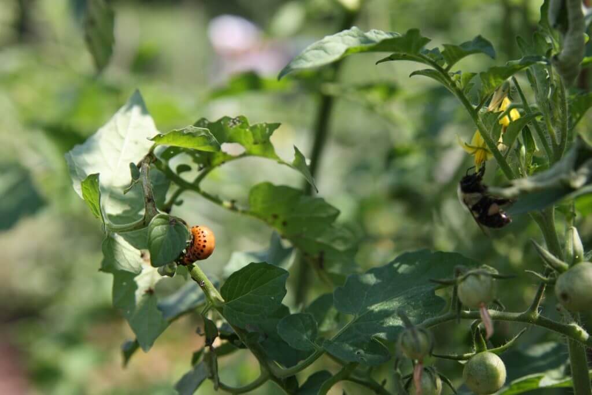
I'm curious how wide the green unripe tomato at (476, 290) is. around 1.0 centimeters
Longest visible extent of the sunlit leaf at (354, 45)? around 4.2 centimeters
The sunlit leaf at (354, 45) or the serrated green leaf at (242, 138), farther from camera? the serrated green leaf
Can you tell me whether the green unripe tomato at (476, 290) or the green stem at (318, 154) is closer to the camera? the green unripe tomato
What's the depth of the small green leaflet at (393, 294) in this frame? around 31.2 centimeters
